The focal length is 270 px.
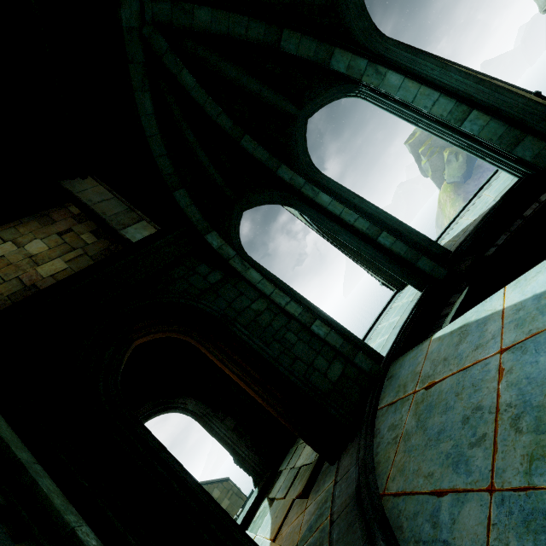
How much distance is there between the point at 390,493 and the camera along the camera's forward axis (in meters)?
3.32

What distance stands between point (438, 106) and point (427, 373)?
233 inches

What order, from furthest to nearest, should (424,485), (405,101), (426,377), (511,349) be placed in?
(405,101) > (426,377) > (511,349) > (424,485)

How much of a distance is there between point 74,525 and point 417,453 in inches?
145

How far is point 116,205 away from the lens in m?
6.68

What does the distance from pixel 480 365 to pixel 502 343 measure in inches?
14.4

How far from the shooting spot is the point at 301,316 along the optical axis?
6.56m

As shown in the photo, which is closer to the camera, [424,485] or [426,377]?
[424,485]

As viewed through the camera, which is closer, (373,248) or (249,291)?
(249,291)

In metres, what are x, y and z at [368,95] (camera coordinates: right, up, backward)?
(2.57, 4.75, -7.32)

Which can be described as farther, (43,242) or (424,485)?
(43,242)

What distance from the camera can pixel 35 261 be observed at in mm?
5789

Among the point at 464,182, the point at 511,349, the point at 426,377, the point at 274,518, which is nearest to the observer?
the point at 511,349

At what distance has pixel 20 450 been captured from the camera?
9.14 ft

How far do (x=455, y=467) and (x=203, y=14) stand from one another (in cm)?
860

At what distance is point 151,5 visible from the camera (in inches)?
198

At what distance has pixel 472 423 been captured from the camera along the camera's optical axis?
9.49 feet

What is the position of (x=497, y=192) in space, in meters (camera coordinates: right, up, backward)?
(6.29, 2.26, -7.64)

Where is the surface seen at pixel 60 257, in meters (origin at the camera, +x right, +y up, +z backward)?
(-4.66, 0.35, -6.00)

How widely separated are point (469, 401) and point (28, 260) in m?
8.06

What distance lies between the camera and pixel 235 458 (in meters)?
9.90

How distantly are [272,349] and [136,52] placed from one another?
651 centimetres

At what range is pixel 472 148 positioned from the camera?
6656 mm
